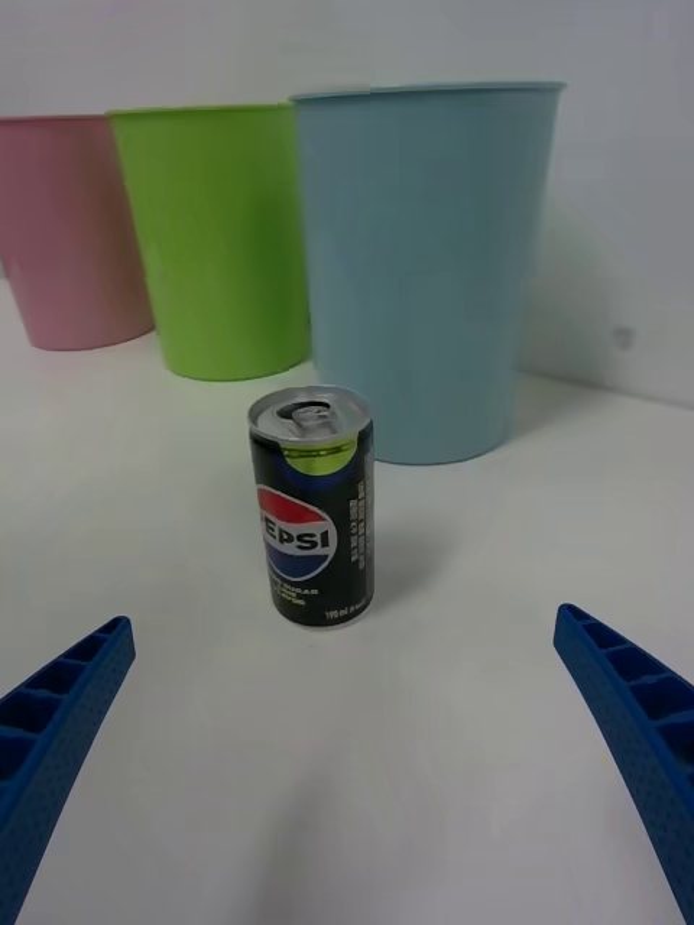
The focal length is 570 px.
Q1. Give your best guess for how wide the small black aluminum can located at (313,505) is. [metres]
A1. 0.050m

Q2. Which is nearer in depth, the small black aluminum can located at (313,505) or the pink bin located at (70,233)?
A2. the small black aluminum can

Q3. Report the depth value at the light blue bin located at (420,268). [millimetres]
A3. The depth is 322mm.

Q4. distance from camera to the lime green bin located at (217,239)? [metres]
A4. Estimated at 0.465m.

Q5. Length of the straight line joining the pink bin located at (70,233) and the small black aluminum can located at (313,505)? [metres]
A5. About 0.488m, straight-line.

